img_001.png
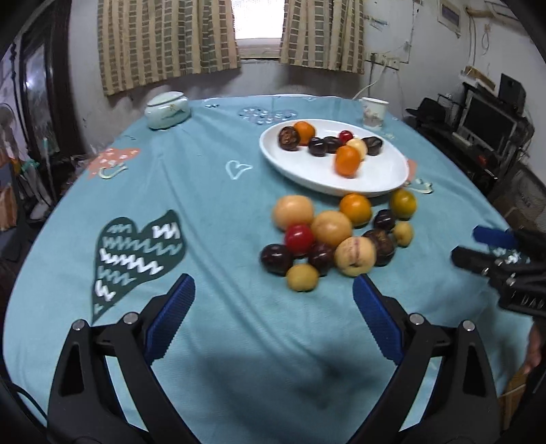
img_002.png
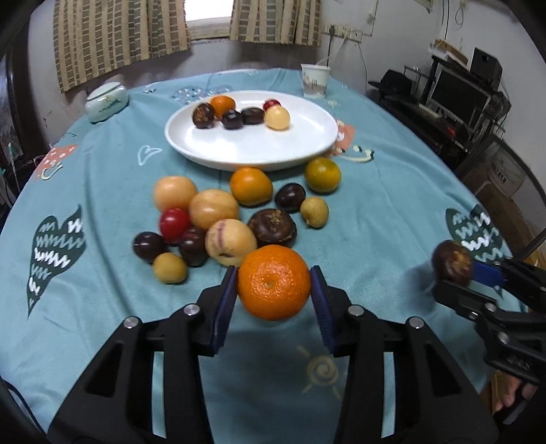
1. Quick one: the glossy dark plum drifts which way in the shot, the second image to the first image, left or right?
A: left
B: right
B
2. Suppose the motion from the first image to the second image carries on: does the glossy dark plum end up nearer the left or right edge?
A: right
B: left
B
